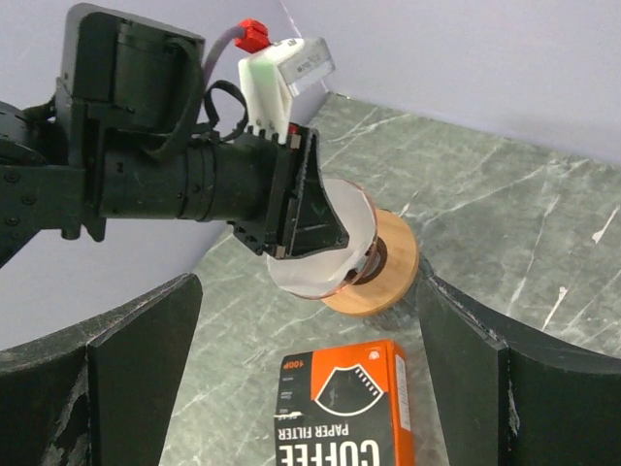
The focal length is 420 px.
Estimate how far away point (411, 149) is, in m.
0.628
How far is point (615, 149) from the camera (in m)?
0.466
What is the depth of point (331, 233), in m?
0.352
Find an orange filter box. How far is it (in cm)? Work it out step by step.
Location: (342, 417)
Endpoints: (277, 407), (408, 402)
Apparent size = √((408 − 277)² + (407 − 402)²) = 131 px
Actual size ≈ 14.2 cm
Distance from the camera = focal length × actual size / apparent size = 420 × 14.2 / 131 = 45.5 cm
